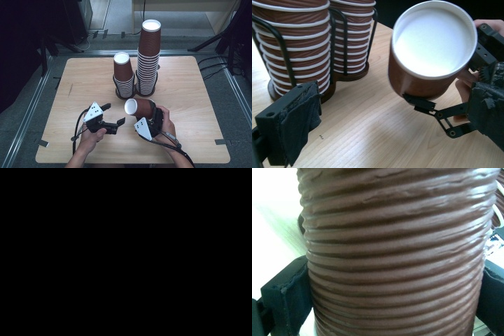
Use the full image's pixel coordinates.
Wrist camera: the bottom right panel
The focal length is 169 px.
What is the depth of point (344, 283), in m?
0.053
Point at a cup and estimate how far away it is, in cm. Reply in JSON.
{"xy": [397, 260], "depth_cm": 4.8}
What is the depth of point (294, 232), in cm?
21.3
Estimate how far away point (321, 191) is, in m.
0.051
